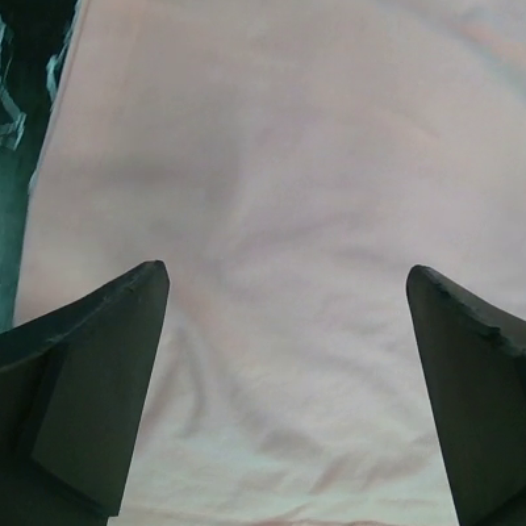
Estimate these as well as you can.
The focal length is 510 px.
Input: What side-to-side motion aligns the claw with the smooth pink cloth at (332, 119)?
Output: 2.1 cm to the right
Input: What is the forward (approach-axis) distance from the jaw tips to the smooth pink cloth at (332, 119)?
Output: 13.5 cm
